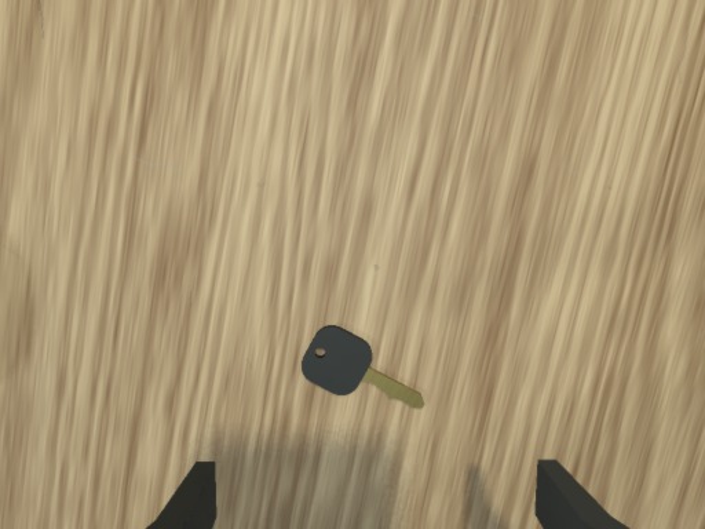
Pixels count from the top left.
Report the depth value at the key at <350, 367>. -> 211 millimetres
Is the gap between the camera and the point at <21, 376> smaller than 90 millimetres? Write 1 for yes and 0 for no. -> 0
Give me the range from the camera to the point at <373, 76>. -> 197 millimetres
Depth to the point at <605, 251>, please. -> 208 millimetres
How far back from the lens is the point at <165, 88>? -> 198 millimetres
